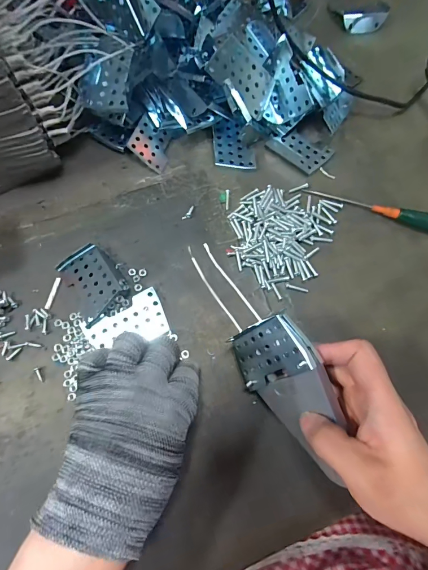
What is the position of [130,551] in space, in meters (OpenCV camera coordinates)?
(-0.048, 0.151, 0.188)

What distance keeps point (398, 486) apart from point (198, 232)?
254mm

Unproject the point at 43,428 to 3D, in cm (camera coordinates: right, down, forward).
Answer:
(-14.3, 12.1, 27.8)

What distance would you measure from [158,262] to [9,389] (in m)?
0.170

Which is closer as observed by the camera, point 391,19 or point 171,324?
point 171,324

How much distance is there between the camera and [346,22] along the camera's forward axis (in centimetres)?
42.2

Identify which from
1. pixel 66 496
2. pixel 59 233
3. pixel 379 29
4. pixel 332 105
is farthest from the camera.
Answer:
pixel 379 29

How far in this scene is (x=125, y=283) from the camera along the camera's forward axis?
12.34 inches

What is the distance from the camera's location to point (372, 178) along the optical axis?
357 mm

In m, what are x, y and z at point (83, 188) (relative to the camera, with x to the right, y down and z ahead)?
(-0.136, -0.101, 0.347)

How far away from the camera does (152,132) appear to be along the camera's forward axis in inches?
14.07

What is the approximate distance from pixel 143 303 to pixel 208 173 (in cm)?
15.8

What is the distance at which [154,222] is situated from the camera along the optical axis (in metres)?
0.336

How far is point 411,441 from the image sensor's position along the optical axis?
20.5cm

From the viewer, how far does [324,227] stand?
34.3 centimetres

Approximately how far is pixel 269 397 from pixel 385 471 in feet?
0.314

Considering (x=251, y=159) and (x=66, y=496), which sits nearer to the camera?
(x=66, y=496)

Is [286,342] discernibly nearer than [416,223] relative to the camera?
Yes

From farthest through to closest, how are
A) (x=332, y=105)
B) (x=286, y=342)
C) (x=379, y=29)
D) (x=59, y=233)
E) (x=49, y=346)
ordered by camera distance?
1. (x=379, y=29)
2. (x=332, y=105)
3. (x=59, y=233)
4. (x=49, y=346)
5. (x=286, y=342)

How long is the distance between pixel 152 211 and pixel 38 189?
122mm

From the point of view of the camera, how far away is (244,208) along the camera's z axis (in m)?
0.343

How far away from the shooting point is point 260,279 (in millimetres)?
323

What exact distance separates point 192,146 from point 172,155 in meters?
0.025
